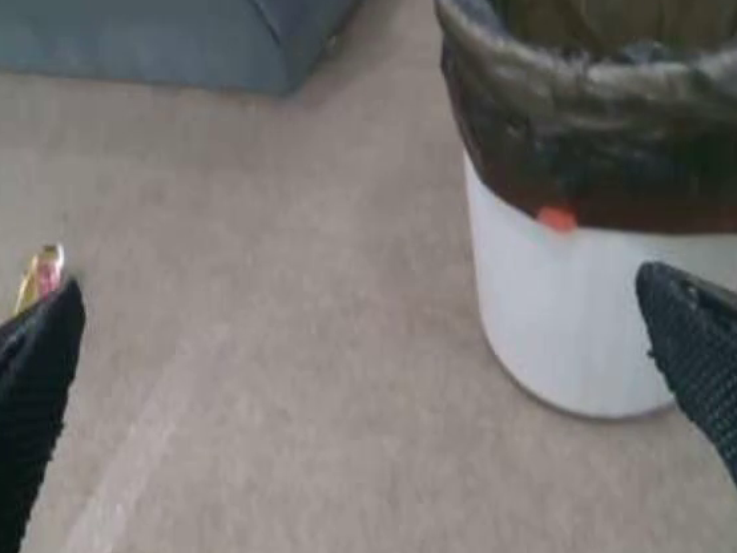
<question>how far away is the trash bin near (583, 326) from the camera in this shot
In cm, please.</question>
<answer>49.8 cm or so.</answer>
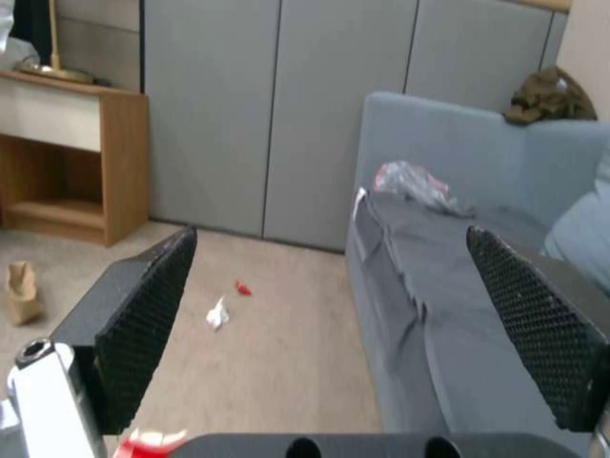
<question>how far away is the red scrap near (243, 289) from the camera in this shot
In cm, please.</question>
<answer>104.5 cm or so.</answer>
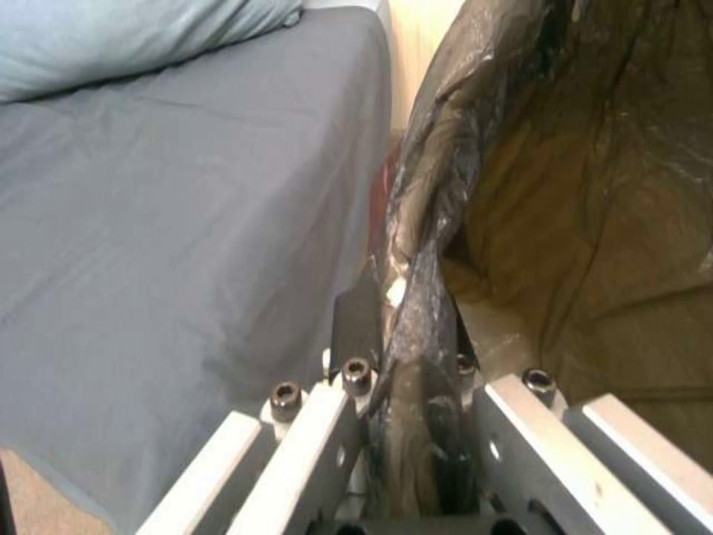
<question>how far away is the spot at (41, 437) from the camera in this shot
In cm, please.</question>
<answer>26.9 cm or so.</answer>
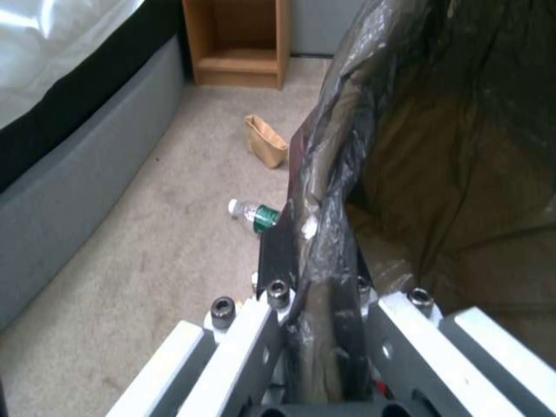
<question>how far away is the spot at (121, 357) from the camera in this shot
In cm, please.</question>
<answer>55.8 cm or so.</answer>
